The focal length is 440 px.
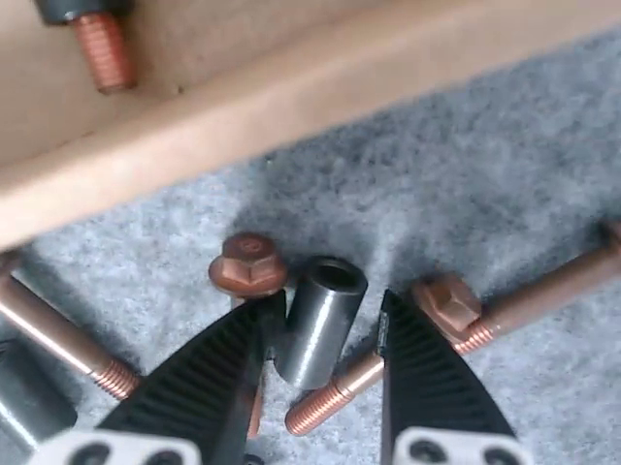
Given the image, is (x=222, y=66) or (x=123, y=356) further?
(x=123, y=356)

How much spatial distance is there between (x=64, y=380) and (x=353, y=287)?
0.343 ft

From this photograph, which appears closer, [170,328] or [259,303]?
[259,303]

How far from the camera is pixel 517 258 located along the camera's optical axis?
0.12m

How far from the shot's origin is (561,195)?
0.380 feet

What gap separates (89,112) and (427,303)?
0.328ft

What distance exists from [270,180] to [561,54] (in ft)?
0.25

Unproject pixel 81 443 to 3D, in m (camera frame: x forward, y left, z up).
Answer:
(0.072, 0.039, -0.035)

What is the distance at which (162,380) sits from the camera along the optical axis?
9.0 centimetres

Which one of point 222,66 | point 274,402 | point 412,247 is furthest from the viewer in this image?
point 274,402

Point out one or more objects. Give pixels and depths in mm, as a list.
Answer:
- dark sleeve (29, 401): 132 mm

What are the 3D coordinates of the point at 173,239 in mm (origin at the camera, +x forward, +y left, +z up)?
(123, 41, -2)

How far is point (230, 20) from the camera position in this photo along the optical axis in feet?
0.32

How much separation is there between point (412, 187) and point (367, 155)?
0.050ft

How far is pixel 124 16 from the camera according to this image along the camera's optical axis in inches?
3.83

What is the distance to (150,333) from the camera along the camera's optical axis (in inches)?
5.39

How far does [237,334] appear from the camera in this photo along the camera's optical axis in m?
0.11

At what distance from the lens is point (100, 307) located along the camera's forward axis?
0.13 meters
